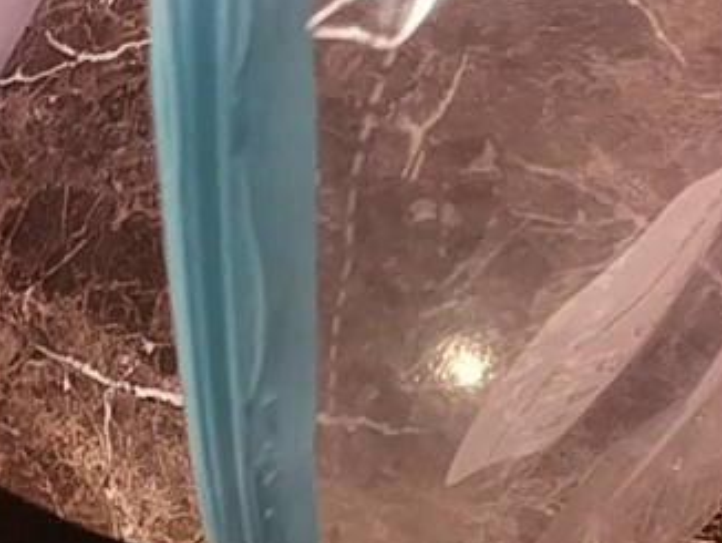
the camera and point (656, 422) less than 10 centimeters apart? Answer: no
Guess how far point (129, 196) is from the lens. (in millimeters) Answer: 455 millimeters
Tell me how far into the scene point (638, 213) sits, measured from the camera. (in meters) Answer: 0.283 meters
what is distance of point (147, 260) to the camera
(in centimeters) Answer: 42.4 centimeters
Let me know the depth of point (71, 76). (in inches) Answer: 21.7 inches
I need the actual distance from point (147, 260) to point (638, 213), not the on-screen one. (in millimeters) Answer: 271 millimeters
